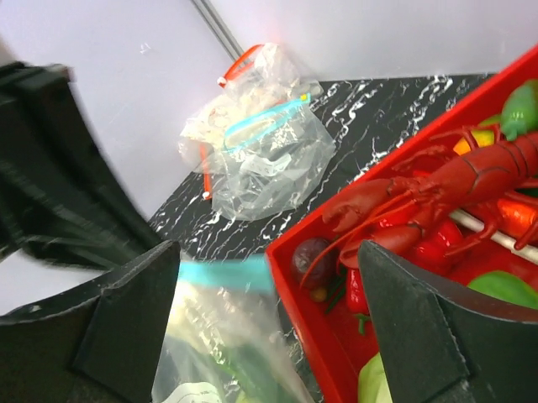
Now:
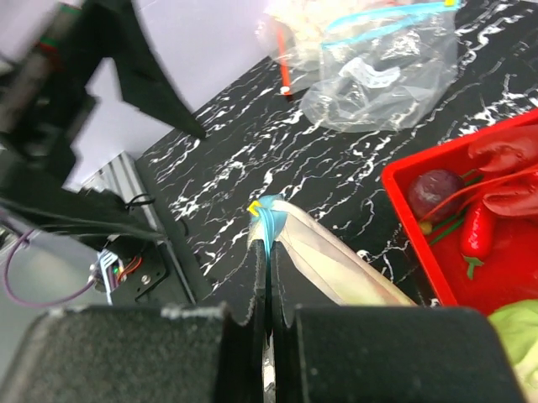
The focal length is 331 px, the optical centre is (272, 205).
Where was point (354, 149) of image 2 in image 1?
[263, 234]
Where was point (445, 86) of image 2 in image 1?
[329, 159]
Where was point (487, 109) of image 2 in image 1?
[361, 171]
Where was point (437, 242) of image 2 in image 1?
[334, 306]
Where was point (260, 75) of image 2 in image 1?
[189, 186]
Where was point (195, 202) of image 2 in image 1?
hidden
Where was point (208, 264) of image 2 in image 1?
hidden
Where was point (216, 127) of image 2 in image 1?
hidden
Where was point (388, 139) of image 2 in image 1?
[289, 218]
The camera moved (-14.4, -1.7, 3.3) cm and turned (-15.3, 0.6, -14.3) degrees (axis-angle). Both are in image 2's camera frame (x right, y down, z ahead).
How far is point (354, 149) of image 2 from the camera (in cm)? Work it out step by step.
Same point in image 1: (263, 234)
Lens distortion: small
Without the rotation = (263, 234) rotated by (15.3, -0.6, 14.3) degrees = (264, 142)
Shift in x = 264 − 354 = -90 px
Pixels from centre = 264 − 272 = -8 px
Depth = (focal length × move right − pixels from centre × move ahead) ÷ shift = (331 × (-14.4) − (-8) × 3.3) ÷ (-90) = (-4766.4 − (-26.4)) ÷ (-90) = -4740 ÷ (-90) = 52.7 cm
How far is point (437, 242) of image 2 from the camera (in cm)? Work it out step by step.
Same point in image 1: (334, 306)
Lens distortion: small
Without the rotation = (334, 306) rotated by (15.3, -0.6, 14.3) degrees = (313, 226)
Shift in x = 313 − 437 = -124 px
Pixels from centre = 313 − 272 = 41 px
Depth = (focal length × move right − pixels from centre × move ahead) ÷ shift = (331 × (-14.4) − 41 × 3.3) ÷ (-124) = (-4766.4 − 135.3) ÷ (-124) = -4901.7 ÷ (-124) = 39.5 cm
